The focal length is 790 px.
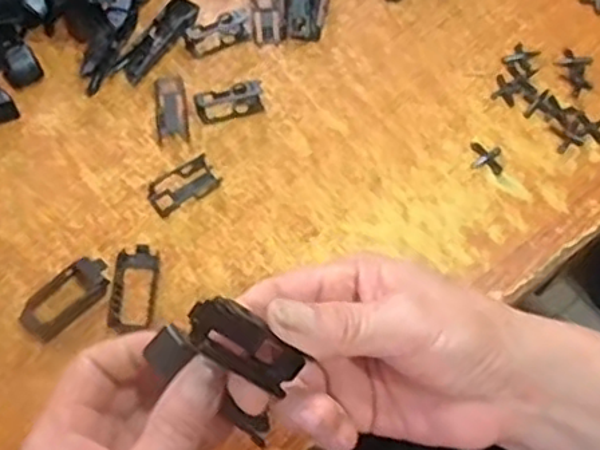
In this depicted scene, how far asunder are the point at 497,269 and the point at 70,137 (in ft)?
0.834

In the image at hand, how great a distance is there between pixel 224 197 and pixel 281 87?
8.2cm

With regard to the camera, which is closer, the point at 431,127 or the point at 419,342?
the point at 419,342

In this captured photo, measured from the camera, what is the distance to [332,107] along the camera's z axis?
1.529ft

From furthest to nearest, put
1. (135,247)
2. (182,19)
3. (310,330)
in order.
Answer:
1. (182,19)
2. (135,247)
3. (310,330)

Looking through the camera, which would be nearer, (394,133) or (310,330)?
(310,330)

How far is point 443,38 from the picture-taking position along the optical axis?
489mm

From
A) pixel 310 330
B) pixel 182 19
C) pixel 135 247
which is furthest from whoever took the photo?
pixel 182 19

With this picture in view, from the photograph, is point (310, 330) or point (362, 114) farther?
point (362, 114)

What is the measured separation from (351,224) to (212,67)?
134 millimetres

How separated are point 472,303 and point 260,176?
0.168m

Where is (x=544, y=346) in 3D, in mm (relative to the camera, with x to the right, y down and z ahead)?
(101, 50, 328)

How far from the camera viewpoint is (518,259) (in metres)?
0.427

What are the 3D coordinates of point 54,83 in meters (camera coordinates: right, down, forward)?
(-0.149, -0.086, 0.475)

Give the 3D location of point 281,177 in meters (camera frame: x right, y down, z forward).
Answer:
(-0.010, -0.027, 0.447)

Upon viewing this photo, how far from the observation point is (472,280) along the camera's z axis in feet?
1.384

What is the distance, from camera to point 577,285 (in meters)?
1.049

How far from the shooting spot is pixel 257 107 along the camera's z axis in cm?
46.8

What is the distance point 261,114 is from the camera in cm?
46.8

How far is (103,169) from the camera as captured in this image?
1.475 feet

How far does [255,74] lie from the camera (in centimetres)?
48.1

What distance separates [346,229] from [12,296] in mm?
183

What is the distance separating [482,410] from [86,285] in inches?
8.35
